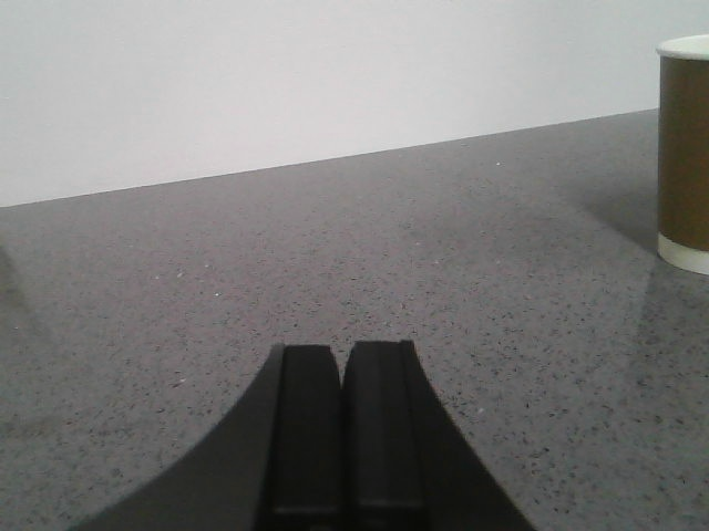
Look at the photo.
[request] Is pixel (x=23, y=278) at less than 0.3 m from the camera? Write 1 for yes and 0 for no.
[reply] 0
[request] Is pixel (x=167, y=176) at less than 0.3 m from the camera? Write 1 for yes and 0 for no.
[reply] 0
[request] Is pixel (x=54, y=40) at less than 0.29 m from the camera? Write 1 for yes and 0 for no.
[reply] 0
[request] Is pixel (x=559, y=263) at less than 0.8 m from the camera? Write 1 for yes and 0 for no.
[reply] 1
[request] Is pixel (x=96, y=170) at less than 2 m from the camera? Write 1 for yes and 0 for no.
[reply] 1
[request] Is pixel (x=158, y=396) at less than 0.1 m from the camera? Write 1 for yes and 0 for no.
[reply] 0
